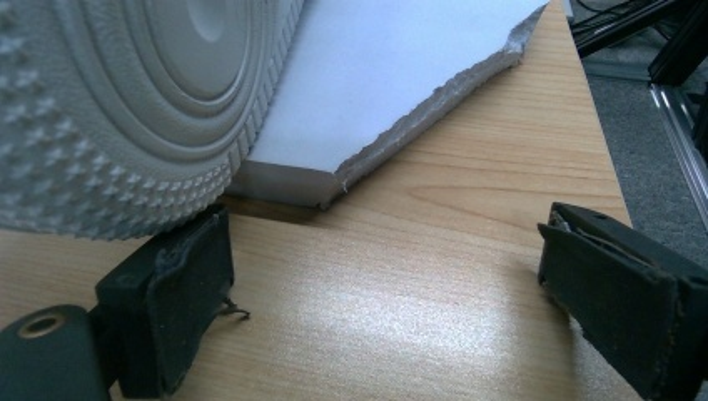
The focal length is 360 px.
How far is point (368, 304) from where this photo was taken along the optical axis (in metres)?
0.103

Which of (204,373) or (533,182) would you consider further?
(533,182)

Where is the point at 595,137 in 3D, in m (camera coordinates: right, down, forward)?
(0.091, -0.023, 0.136)

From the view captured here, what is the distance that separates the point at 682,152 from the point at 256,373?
1180 mm

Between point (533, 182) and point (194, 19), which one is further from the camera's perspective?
point (533, 182)

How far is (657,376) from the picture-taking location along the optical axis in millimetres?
61

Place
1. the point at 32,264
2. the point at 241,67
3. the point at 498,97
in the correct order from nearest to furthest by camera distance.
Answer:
the point at 241,67
the point at 32,264
the point at 498,97

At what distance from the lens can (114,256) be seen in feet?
0.375

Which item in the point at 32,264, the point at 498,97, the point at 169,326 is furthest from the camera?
the point at 498,97

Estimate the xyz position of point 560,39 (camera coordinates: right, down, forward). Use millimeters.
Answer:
(99, -77, 173)

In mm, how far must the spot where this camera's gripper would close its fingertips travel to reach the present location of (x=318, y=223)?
21

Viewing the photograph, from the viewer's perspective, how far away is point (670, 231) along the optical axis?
31.01 inches

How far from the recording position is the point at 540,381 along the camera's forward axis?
9.1 cm

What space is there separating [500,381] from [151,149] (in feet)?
0.315

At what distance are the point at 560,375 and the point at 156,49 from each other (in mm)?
116

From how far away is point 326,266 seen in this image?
11.0 cm

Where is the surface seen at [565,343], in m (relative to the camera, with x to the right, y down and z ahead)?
(0.057, 0.038, 0.096)

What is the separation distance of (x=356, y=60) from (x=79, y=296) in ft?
0.386

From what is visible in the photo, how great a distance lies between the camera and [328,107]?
0.392 feet

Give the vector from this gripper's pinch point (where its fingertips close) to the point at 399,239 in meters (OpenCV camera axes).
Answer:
(0.006, 0.006, 0.002)

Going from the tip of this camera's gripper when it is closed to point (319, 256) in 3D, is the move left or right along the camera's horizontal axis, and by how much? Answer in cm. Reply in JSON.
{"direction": "left", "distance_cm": 1.9}

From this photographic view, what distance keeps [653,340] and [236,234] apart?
10.5 cm

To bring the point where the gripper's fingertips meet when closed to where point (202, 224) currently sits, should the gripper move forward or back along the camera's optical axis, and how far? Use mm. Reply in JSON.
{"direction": "back", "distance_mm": 38}

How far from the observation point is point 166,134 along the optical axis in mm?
70

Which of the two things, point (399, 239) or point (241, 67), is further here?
point (399, 239)

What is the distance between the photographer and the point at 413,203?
0.122 metres

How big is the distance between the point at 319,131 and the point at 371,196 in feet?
0.092
